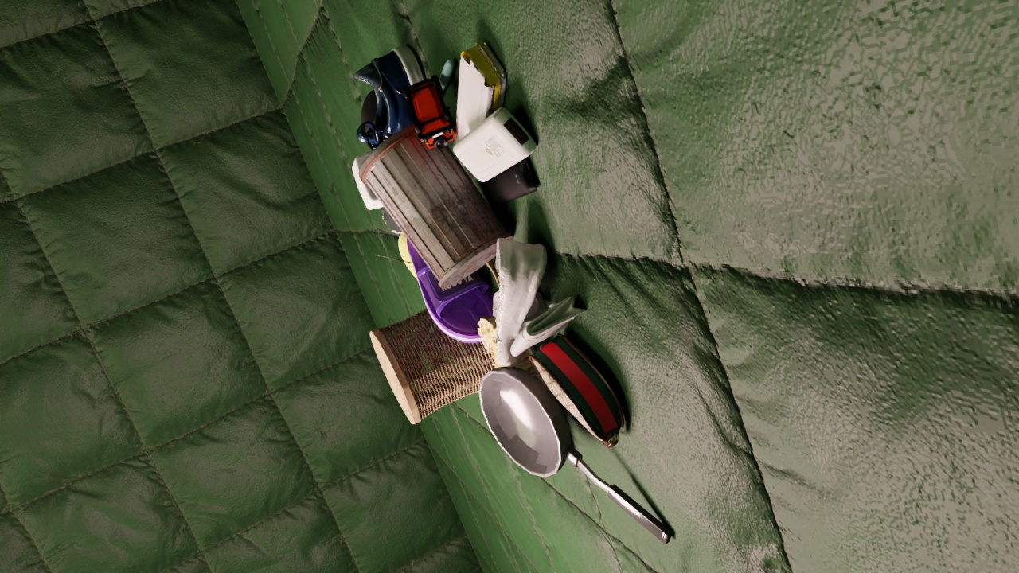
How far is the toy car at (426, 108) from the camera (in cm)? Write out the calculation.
Opposite edges: (420, 81), (443, 147)
Real size parallel to the image plane: about 9.0 cm
Size in the image = sqrt((443 - 420)^2 + (147 - 81)^2) = 70 px
Focal length: about 730 px
Depth = focal length * real size / size in the image = 730 * 9.0 / 70 = 93.9 cm
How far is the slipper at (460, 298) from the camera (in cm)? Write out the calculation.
Opposite edges: (405, 241), (479, 341)
Real size parallel to the image plane: about 21.1 cm
Size in the image = sqrt((479 - 405)^2 + (341 - 241)^2) = 124 px
Depth = focal length * real size / size in the image = 730 * 21.1 / 124 = 124.2 cm
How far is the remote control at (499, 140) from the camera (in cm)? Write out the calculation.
Opposite edges: (465, 169), (522, 126)
Real size parallel to the image plane: about 8.3 cm
Size in the image = sqrt((522 - 465)^2 + (169 - 126)^2) = 71 px
Depth = focal length * real size / size in the image = 730 * 8.3 / 71 = 85.3 cm
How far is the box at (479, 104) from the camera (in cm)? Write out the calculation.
Opposite edges: (464, 50), (458, 154)
Real size parallel to the image plane: about 12.8 cm
Size in the image = sqrt((464 - 458)^2 + (154 - 50)^2) = 104 px
Depth = focal length * real size / size in the image = 730 * 12.8 / 104 = 89.8 cm
